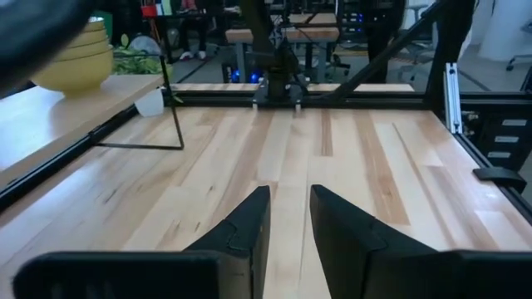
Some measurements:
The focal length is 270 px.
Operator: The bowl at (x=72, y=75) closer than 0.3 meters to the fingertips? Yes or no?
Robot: no
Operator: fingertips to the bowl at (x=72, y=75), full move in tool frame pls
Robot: 0.275 meters to the left / 0.029 meters up / 0.277 meters forward
